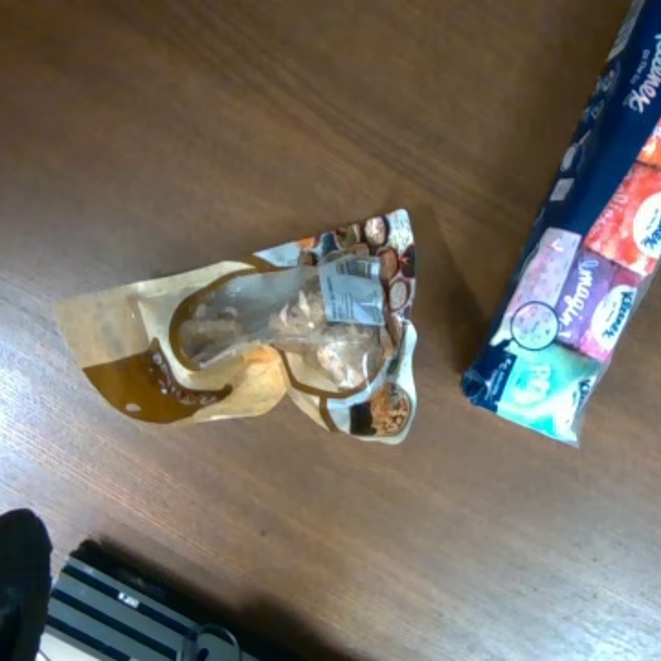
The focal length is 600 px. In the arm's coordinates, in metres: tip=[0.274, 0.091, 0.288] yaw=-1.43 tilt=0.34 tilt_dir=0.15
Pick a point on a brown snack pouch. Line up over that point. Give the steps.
Brown snack pouch: at (232, 333)
Going straight down, the gripper lands at: (403, 338)
Offset right in the image ≈ -0.104 m
Offset up in the image ≈ 0.001 m
Image right, in the arm's axes = (cos(yaw), sin(yaw)) = (cos(-1.43), sin(-1.43)) = (0.140, -0.990)
Image up, in the arm's axes = (-sin(yaw), cos(yaw)) = (0.990, 0.140)
Move = offset right × image right + offset up × image up = -0.104 × (0.140, -0.990) + 0.001 × (0.990, 0.140) = (-0.014, 0.103) m
New position = tip + move = (0.274, 0.091) + (-0.014, 0.103) = (0.260, 0.194) m
Length of the move = √((-0.014)² + 0.103²) = 0.104 m
Already lined up (within 0.02 m)? 0.104 ≥ 0.02, so no
